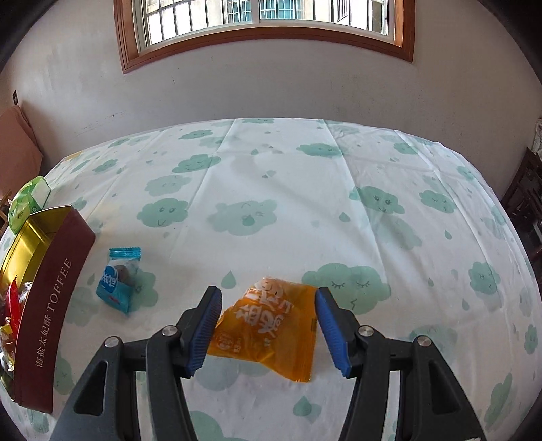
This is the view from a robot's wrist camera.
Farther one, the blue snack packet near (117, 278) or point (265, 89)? Point (265, 89), I'd say.
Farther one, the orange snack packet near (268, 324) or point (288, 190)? Point (288, 190), I'd say.
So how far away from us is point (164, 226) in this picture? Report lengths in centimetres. I'd say 19.2cm.
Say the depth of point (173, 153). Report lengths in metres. I'd estimate 0.297m.
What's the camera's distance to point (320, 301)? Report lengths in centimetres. Depth: 10.2cm.
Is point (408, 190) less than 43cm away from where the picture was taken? yes
